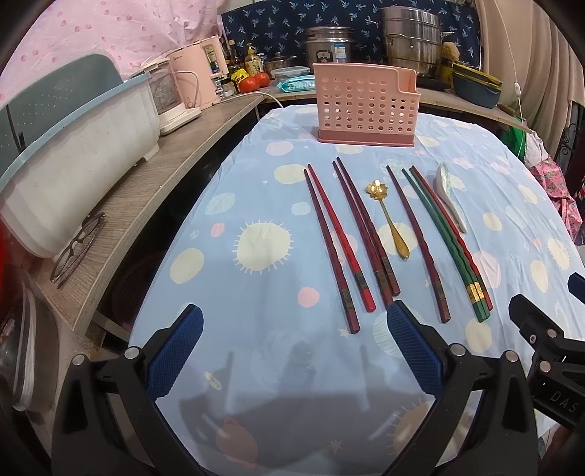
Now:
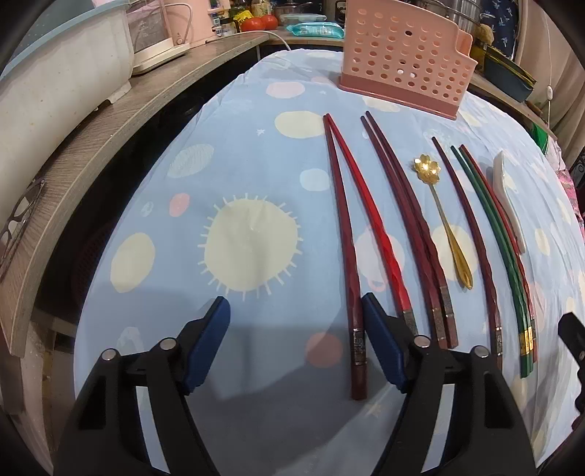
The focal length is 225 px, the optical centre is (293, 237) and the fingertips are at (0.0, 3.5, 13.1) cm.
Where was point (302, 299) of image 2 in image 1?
[295, 271]
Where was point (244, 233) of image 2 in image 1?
[259, 241]
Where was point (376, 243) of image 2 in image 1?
[338, 239]
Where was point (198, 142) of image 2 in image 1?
[223, 191]
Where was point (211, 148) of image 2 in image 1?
[233, 195]
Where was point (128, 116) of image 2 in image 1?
[171, 172]
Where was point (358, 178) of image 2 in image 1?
[327, 204]
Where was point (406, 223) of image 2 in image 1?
[359, 226]
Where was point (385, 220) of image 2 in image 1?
[344, 226]
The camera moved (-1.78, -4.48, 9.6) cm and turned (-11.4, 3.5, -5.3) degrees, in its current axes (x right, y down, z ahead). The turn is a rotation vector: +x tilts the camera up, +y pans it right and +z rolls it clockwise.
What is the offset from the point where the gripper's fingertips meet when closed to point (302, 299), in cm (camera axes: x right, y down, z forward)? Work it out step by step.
Same point in image 1: (295, 271)
Lens distortion: small
With the camera's turn undone = (295, 271) rotated by (11.4, -3.5, 5.3) degrees = (280, 225)
Shift in y = 225 - 299 = -74 px
Pixels from centre = 225 - 237 = -12 px
Depth = (focal length × move down - pixels from centre × move ahead) / shift = (225 × (-4.48) - (-12) × 9.6) / (-74) = (-1008 - (-115.2)) / (-74) = -892.8 / (-74) = 12.1 cm
Right of the camera = (x - centre x) × depth / focal length = (302 - 293) × 12.1 / 225 = 0.5 cm
Down from the camera = (y - centre y) × depth / focal length = (299 - 237) × 12.1 / 225 = 3.3 cm
Offset = (right, down, depth) - fingertips = (0.5, 3.3, 12.1) - (0.0, 3.5, 13.1) = (0.5, -0.2, -1.0) cm
Between the fingers? yes
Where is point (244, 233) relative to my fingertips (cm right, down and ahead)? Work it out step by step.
Same point in image 1: (259, 241)
Lens distortion: small
With the camera's turn undone = (259, 241) rotated by (11.4, -3.5, 5.3) degrees = (246, 192)
Shift in y = 192 - 233 = -41 px
Pixels from centre = 192 - 237 = -45 px
Depth = (focal length × move down - pixels from centre × move ahead) / shift = (225 × (-4.48) - (-45) × 9.6) / (-41) = (-1008 - (-432)) / (-41) = -576 / (-41) = 14.0 cm
Right of the camera = (x - centre x) × depth / focal length = (244 - 293) × 14.0 / 225 = -3.0 cm
Down from the camera = (y - centre y) × depth / focal length = (233 - 237) × 14.0 / 225 = -0.2 cm
Offset = (right, down, depth) - fingertips = (-3.0, -0.2, 14.0) - (0.0, 3.5, 13.1) = (-3.0, -3.7, 0.9) cm
Between the fingers? no
